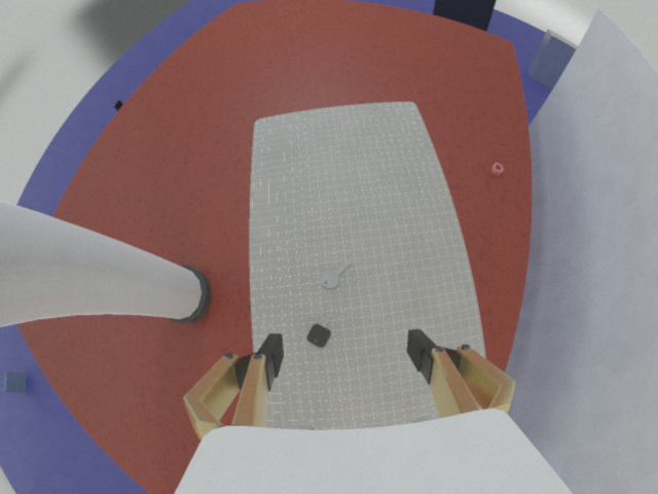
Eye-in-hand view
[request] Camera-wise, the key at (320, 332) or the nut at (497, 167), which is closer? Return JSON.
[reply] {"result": "key"}
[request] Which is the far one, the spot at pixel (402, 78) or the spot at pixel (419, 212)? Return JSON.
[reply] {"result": "spot at pixel (402, 78)"}
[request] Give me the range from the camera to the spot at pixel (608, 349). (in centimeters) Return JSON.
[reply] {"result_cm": 26.4}
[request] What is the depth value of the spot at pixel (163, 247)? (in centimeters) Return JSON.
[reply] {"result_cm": 41.0}
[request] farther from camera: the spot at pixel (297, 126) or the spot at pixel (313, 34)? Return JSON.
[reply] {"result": "spot at pixel (313, 34)"}
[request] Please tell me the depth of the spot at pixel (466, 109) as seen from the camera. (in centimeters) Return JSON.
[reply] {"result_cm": 46.1}
